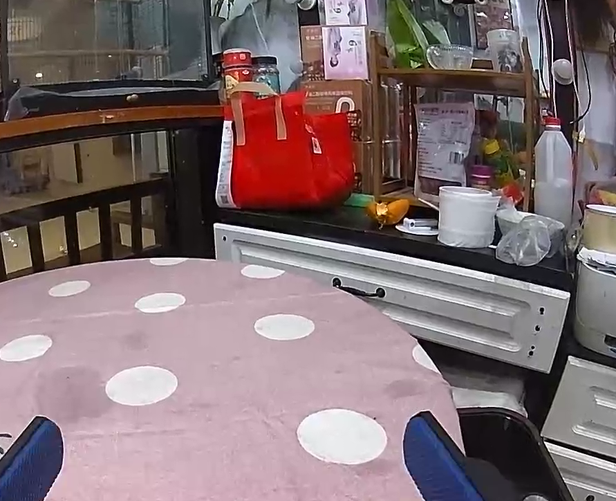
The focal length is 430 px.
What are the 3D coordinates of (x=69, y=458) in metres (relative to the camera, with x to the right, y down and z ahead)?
(-0.177, 0.156, 0.256)

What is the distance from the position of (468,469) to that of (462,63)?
958 mm

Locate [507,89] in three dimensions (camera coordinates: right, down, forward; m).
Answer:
(0.440, -0.352, 0.805)

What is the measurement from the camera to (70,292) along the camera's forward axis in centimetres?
58.2

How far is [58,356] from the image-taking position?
398 millimetres

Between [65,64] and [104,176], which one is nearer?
[65,64]

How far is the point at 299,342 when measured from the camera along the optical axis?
45.7 cm

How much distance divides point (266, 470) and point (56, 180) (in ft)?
4.240

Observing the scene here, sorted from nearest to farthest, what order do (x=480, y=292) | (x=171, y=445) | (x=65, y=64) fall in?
1. (x=171, y=445)
2. (x=480, y=292)
3. (x=65, y=64)

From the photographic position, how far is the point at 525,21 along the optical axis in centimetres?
85.2

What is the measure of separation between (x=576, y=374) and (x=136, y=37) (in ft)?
4.705

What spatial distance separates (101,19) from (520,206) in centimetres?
120.3

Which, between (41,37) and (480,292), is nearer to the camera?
(480,292)

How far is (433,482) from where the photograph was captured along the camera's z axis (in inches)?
3.70

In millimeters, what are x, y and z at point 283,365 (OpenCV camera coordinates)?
(-23, 113, 410)

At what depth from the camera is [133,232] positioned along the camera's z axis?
1487mm

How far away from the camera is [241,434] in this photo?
305 mm

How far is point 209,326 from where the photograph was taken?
19.21 inches

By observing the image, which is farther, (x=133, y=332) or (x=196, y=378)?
(x=133, y=332)

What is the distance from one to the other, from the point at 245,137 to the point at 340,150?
0.705ft

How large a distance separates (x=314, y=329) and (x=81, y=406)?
0.888ft

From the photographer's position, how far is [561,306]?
1.969 feet

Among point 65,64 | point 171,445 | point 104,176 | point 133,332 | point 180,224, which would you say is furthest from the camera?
point 180,224
